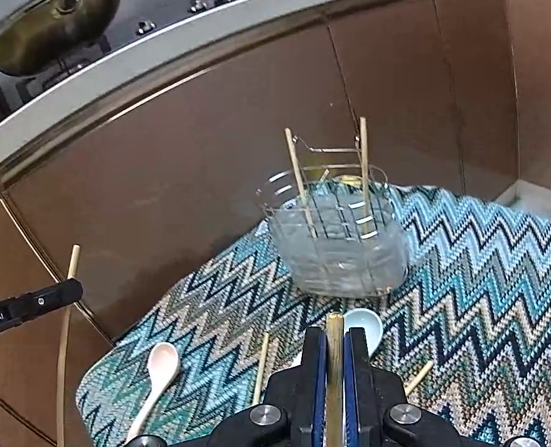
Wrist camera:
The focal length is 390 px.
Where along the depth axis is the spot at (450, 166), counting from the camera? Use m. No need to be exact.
0.88 m.
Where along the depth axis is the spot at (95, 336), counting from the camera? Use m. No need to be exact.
0.57 m.
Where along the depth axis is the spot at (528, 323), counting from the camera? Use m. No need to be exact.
0.31 m.
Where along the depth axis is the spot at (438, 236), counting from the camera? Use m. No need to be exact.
0.47 m.
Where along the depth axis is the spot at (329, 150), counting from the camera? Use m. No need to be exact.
0.68 m.
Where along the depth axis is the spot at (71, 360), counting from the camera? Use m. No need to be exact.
0.56 m.
